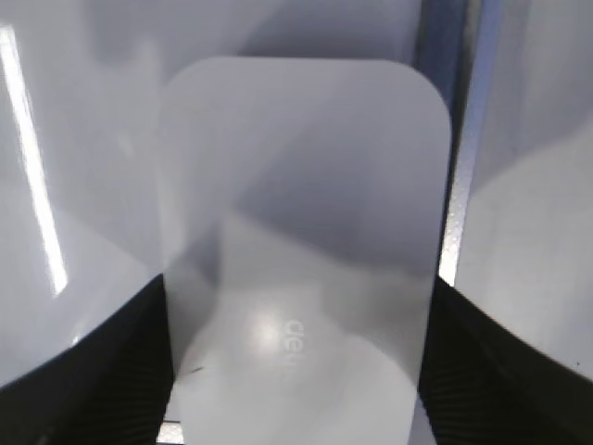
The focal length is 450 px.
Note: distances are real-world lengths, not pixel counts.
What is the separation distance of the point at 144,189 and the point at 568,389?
11.5 cm

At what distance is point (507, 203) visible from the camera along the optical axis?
0.135m

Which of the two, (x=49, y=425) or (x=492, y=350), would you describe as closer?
(x=49, y=425)

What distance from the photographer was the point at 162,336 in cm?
10.2

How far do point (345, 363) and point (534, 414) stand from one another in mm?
52

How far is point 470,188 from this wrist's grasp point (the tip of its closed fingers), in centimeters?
6.1

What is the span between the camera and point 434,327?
0.102 metres

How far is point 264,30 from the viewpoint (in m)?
0.116

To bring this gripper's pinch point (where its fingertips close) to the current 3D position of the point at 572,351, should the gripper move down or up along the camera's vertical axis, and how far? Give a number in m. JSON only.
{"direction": "down", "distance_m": 0.024}

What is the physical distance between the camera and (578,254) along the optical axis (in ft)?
0.462

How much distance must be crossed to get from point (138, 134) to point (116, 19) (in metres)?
0.030

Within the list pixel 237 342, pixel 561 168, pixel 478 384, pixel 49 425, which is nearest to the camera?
pixel 49 425

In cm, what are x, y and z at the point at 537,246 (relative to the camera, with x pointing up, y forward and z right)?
(-1.2, 14.1, 7.3)

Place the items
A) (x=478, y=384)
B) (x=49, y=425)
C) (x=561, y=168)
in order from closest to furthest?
(x=49, y=425)
(x=478, y=384)
(x=561, y=168)

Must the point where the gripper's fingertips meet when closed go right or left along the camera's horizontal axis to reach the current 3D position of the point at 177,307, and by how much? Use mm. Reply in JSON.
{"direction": "left", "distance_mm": 27}

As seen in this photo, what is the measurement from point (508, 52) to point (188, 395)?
0.393ft

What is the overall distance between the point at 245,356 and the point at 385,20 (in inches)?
3.48

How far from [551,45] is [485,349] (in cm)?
8.1

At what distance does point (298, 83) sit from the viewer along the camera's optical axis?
89 mm

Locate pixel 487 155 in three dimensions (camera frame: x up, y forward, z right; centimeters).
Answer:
(1.4, 13.0, 5.4)

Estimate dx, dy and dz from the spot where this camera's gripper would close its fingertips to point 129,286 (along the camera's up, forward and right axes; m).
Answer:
(-0.001, 0.030, -0.055)

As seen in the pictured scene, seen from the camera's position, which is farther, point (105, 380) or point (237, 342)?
point (237, 342)

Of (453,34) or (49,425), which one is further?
(453,34)

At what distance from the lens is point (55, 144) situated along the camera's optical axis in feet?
0.436

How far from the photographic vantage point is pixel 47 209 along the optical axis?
142mm

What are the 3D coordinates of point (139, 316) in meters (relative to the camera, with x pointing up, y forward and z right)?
(-0.023, 0.093, -0.032)

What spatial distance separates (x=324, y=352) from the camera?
10.8 centimetres
